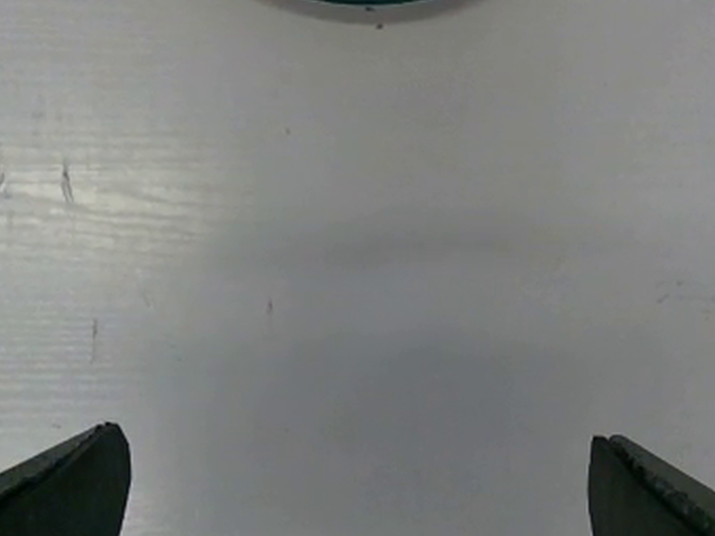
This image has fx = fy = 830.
The surface at (600, 328) has a depth from the camera of 13.1 inches.
The distance from the camera to the surface at (503, 15) comes out to 12.7 inches.
The camera sees the surface at (169, 404) at a depth of 12.1 inches.
The distance from the camera to the surface at (623, 503) is 5.0 inches.
The estimated depth of the surface at (214, 323) from the camera is 12.2 inches.
